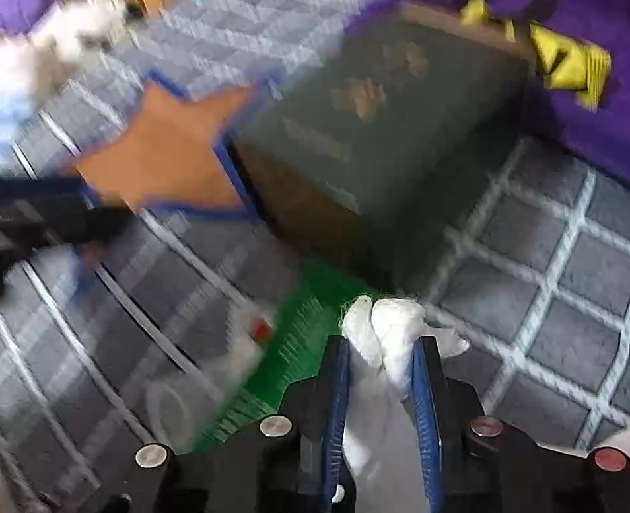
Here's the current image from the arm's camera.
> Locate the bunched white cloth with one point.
x=386, y=324
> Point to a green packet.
x=299, y=344
